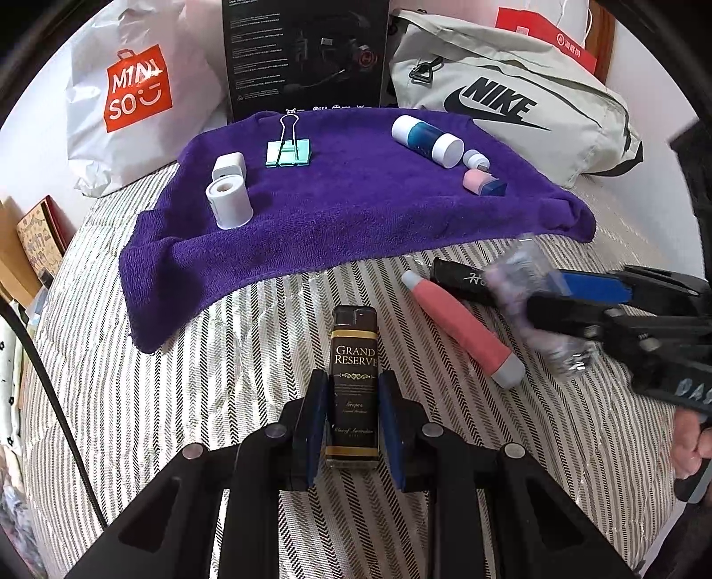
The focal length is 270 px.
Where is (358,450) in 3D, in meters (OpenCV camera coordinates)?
(0.002, 0.059, 0.104)

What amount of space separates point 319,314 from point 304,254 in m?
0.04

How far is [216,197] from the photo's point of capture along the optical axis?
155mm

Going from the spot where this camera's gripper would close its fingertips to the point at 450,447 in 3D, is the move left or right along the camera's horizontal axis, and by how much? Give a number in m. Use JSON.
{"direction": "right", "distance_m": 0.029}

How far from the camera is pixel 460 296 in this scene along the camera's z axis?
15.5 cm

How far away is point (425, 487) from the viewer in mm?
67

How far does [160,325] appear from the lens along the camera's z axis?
125 millimetres

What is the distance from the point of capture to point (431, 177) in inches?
8.91

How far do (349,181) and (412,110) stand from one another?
0.551 feet

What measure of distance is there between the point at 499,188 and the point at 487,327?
0.14 m

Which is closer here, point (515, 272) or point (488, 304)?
point (515, 272)

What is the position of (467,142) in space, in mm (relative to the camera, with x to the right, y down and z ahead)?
(141, -204, 268)

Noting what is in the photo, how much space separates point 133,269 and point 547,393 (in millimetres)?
234

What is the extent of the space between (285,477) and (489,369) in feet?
0.35

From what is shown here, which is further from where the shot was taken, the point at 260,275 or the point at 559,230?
the point at 559,230

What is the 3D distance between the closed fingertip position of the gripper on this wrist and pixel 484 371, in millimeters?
71

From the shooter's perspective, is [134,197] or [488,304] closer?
[488,304]

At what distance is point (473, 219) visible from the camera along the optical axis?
0.16m

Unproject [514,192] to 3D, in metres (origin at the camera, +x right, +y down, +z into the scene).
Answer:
(0.166, -0.120, 0.226)

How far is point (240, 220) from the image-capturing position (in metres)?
0.18

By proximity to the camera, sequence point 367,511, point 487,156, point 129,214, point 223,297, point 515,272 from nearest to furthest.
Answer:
1. point 367,511
2. point 515,272
3. point 223,297
4. point 129,214
5. point 487,156

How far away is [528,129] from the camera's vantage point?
238 mm

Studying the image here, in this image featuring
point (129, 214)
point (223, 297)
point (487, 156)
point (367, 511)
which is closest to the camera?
point (367, 511)

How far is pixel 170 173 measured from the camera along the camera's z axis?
24.7cm

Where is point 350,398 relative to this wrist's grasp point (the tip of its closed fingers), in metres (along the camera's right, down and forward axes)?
(0.000, 0.004, -0.016)

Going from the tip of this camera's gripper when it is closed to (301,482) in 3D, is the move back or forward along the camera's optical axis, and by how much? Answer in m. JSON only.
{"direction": "back", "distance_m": 0.066}
